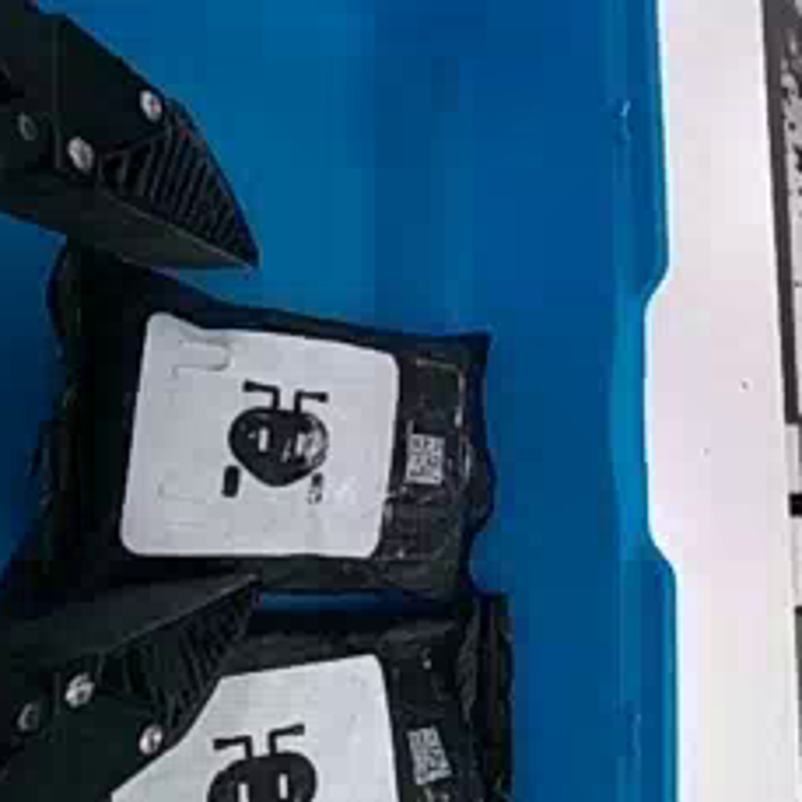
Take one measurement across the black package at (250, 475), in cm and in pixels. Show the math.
Physical size ≈ 12.1 cm
Opposite edges: (54, 438), (481, 519)
Size in pixels = √((481 − 54)² + (519 − 438)²) = 435 px
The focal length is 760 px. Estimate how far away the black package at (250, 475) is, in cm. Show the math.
Depth = focal length × physical size ÷ size in pixels = 760 × 12.1 ÷ 435 = 21.1 cm
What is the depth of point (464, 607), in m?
0.245
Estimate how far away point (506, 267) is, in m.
0.254
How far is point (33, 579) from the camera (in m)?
0.180
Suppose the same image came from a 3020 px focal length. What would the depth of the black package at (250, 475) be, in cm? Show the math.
Depth = focal length × physical size ÷ size in pixels = 3020 × 12.1 ÷ 435 = 84.0 cm
